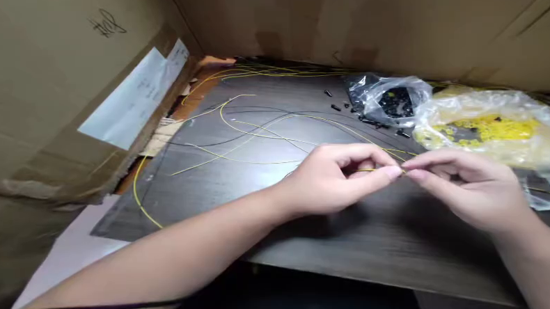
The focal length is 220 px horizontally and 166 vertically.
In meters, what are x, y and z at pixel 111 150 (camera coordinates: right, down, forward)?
(-0.228, -0.013, 0.358)

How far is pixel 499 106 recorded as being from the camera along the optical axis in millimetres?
314

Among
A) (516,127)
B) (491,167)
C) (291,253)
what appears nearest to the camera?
(491,167)

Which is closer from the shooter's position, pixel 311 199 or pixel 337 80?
pixel 311 199

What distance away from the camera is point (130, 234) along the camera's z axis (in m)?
0.326

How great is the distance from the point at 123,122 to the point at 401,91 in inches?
19.72

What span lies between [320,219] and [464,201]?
17.2cm

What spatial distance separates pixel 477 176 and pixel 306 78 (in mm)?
391

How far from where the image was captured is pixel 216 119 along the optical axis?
0.411 metres

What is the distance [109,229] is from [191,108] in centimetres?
26.3

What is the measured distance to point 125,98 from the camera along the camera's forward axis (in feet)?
1.121

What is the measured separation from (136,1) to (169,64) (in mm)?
130

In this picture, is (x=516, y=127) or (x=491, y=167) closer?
(x=491, y=167)

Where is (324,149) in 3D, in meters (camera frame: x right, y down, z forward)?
(0.049, -0.006, 0.214)

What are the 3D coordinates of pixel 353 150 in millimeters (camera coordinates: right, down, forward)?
(76, -5, 207)

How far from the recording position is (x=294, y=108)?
41.2 cm

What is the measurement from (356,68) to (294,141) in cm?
28.8

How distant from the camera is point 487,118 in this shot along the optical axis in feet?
1.147

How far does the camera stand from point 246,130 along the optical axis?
1.290ft

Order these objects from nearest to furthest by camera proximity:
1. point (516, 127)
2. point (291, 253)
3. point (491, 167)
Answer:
point (491, 167) → point (291, 253) → point (516, 127)

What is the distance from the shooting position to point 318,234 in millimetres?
304

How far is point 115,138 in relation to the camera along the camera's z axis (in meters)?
0.356

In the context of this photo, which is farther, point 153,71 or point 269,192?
point 153,71
